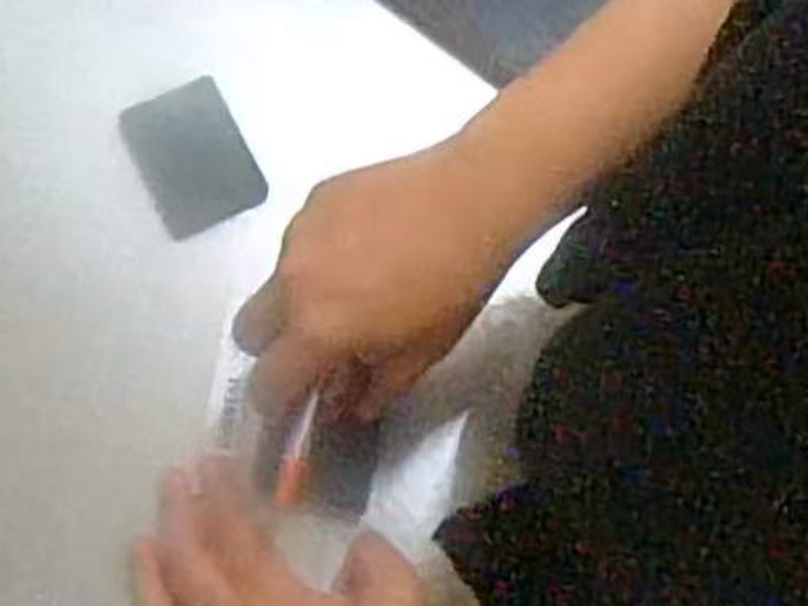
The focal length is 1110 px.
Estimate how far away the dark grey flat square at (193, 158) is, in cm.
55.9
